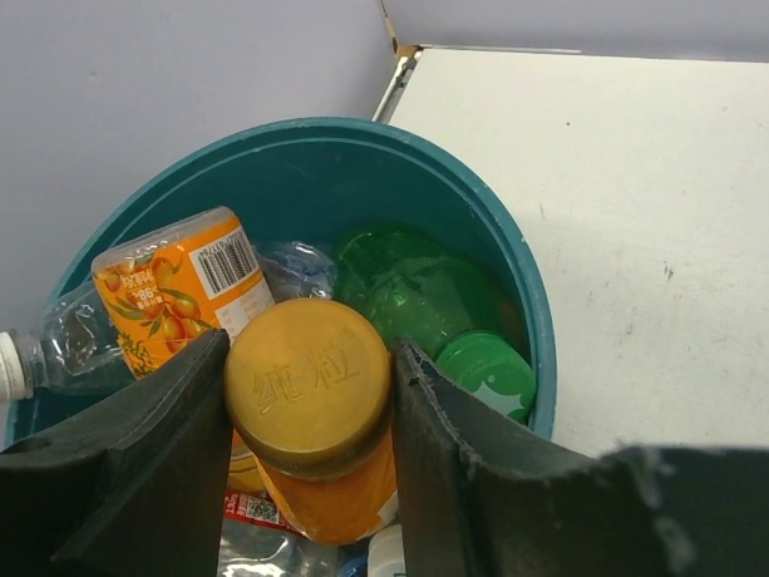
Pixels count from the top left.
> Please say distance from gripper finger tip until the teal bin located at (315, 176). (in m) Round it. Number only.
0.15
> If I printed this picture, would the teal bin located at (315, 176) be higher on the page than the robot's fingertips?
yes
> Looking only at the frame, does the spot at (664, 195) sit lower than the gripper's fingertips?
no
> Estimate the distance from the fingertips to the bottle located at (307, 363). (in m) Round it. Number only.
0.03
